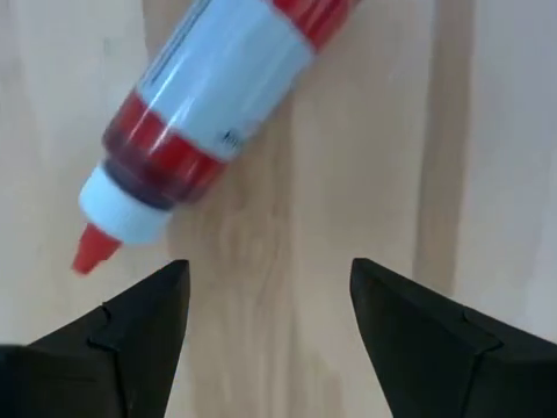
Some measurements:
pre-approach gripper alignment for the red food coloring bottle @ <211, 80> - left by 2 centimeters, up by 5 centimeters
